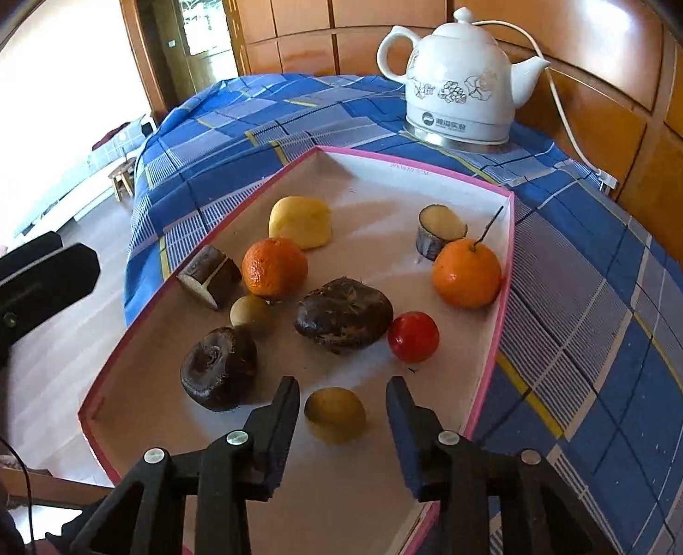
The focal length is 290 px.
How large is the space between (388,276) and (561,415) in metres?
0.143

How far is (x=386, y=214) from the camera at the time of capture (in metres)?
0.220

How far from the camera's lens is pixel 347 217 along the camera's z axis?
221 millimetres

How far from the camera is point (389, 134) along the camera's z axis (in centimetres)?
33.9

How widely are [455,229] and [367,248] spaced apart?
6.2 centimetres

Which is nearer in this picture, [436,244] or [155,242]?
[436,244]

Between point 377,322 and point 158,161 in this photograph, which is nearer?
point 377,322

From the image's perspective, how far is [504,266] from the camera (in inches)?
5.79

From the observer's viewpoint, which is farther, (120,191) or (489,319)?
(120,191)

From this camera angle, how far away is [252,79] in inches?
26.24

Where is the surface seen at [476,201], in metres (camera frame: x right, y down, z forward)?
(0.110, -0.065, 0.209)

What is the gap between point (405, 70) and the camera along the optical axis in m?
0.506

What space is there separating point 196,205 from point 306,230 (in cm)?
15.1

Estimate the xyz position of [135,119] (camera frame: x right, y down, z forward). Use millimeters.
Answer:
(-1614, -1324, 1556)

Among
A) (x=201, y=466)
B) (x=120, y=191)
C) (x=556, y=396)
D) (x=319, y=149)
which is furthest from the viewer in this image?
(x=120, y=191)

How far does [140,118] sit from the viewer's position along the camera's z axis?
5.003 ft

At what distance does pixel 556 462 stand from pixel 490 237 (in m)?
0.164

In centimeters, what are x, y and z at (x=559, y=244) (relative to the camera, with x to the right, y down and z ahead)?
(19.1, -3.5, 19.5)

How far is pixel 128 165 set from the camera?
1401 mm

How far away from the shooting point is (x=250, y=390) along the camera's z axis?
0.453 feet

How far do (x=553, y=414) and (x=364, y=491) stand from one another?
0.115 meters

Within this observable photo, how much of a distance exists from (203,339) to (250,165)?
0.219 meters

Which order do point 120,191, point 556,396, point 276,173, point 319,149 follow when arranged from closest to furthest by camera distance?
point 556,396, point 276,173, point 319,149, point 120,191
